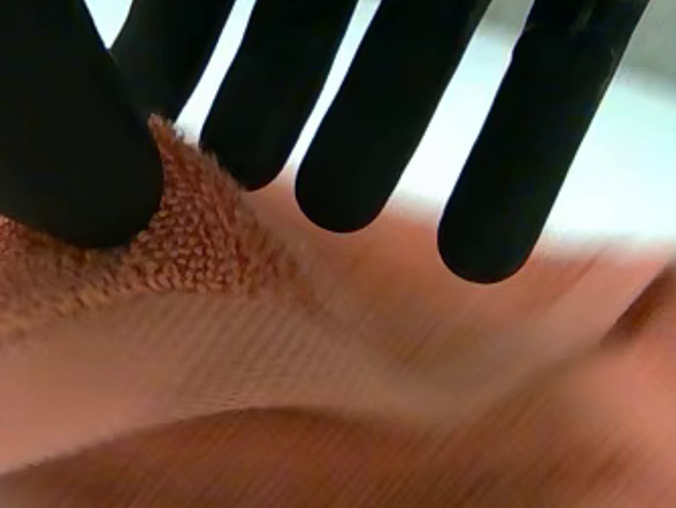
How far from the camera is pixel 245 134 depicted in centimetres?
13.4

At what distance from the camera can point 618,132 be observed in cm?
53.1

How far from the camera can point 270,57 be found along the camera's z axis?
0.13 meters

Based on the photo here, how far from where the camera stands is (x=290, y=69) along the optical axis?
13.4 centimetres

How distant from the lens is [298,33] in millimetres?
133

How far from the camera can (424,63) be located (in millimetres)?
132
